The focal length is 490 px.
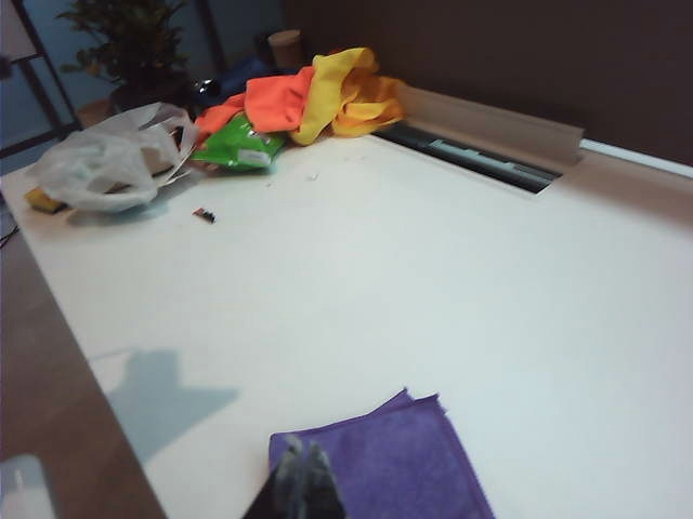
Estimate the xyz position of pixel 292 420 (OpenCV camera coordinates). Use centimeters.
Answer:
(-5.5, 15.0, 45.6)

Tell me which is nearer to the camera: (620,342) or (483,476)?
(483,476)

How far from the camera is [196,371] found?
1.710ft

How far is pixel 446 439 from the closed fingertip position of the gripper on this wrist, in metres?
0.34

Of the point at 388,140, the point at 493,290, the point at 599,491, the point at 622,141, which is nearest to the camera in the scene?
the point at 599,491

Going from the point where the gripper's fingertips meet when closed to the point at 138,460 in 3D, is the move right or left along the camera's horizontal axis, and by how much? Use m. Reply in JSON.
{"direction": "left", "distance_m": 0.187}

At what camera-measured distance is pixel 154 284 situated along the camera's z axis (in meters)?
0.65

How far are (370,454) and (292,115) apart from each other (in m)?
0.67

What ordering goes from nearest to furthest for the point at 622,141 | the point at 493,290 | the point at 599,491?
the point at 599,491
the point at 493,290
the point at 622,141

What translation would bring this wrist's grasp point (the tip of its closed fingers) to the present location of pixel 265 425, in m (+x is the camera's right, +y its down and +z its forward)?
(-0.071, 0.118, 0.361)

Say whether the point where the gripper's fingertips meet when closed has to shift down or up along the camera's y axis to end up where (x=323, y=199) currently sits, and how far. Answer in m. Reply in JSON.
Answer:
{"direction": "up", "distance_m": 0.127}

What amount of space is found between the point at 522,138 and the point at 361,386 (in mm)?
486

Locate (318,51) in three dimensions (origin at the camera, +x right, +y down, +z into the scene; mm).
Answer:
(-74, -455, 1085)

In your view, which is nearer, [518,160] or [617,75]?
[617,75]

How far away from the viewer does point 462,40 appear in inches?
30.63

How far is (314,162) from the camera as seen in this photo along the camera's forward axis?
856 millimetres

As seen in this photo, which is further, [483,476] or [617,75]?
[617,75]

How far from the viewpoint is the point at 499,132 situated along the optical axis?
2.568 ft

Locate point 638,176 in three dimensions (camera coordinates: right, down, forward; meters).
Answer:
(0.387, -0.110, 0.671)

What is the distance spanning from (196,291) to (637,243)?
0.53 m

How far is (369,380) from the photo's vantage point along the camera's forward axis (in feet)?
1.57

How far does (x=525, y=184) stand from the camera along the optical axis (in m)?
0.70

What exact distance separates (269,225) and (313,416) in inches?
13.44

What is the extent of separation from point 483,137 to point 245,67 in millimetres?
502

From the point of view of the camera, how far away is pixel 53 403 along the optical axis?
4.567 feet

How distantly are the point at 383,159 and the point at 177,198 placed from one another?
354 mm

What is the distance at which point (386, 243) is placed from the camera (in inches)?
25.33
